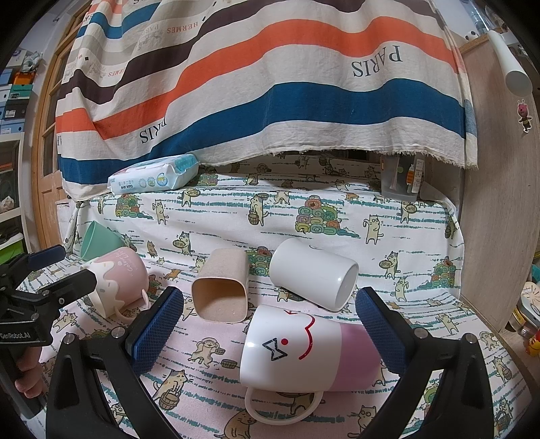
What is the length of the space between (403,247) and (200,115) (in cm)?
47.3

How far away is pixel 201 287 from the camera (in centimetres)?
26.7

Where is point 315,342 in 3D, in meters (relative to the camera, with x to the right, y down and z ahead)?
(0.034, 0.085, 0.134)

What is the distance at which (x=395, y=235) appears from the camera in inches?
12.72

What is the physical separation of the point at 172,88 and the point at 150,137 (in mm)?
143

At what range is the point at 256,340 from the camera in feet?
0.44

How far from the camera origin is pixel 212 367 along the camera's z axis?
17.3 centimetres

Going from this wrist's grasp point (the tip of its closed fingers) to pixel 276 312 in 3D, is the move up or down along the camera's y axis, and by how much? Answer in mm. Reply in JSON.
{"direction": "down", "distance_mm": 33}

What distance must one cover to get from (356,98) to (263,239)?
306mm

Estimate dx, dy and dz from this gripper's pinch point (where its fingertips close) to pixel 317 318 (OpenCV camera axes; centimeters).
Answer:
(3.9, 3.9, 3.0)

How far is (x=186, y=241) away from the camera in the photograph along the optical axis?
15.03 inches

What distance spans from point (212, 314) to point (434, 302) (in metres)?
0.39

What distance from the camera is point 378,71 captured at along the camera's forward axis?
0.792ft

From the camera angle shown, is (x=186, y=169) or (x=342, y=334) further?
(x=186, y=169)

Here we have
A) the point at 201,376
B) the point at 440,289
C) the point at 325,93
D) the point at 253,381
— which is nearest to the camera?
the point at 253,381

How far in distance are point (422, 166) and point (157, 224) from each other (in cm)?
51.6

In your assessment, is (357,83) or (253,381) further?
(357,83)

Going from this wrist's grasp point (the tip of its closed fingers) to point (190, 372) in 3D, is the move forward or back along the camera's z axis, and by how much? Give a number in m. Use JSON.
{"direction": "forward", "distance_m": 0.034}

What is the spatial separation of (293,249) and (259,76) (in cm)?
30.2

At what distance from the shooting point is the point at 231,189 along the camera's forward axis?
1.185 ft

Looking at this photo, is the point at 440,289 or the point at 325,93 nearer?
the point at 325,93

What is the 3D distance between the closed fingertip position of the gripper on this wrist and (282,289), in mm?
211

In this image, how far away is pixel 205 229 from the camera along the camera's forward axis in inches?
14.44

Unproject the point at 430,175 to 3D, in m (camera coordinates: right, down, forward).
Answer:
(0.361, -0.117, 0.353)

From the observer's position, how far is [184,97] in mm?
359

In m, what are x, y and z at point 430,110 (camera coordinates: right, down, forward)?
(0.240, -0.175, 0.201)

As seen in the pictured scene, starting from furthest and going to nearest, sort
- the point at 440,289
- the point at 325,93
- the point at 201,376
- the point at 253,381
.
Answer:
the point at 440,289
the point at 325,93
the point at 201,376
the point at 253,381
